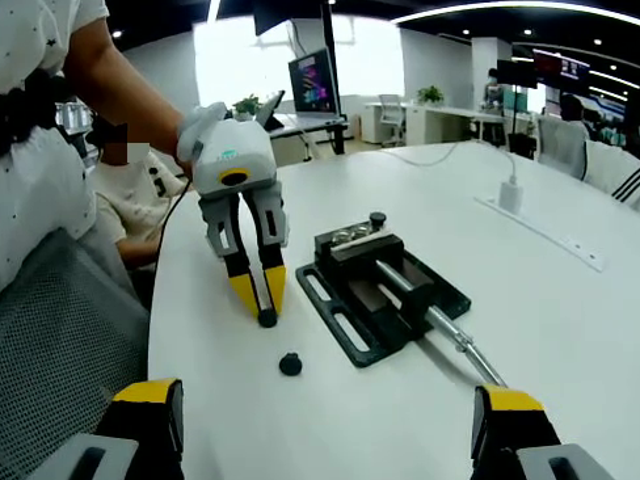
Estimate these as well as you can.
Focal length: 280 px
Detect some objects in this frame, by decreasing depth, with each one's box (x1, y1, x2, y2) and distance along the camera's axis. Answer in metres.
- white office chair: [379, 94, 405, 146], 3.699 m
- green potted plant: [417, 85, 443, 105], 3.219 m
- white desk: [362, 104, 530, 146], 3.181 m
- green potted plant: [233, 94, 261, 121], 2.770 m
- computer monitor: [497, 60, 538, 88], 2.123 m
- computer monitor: [289, 49, 338, 115], 0.839 m
- computer monitor: [254, 90, 285, 131], 0.831 m
- white power adapter: [498, 173, 523, 215], 0.409 m

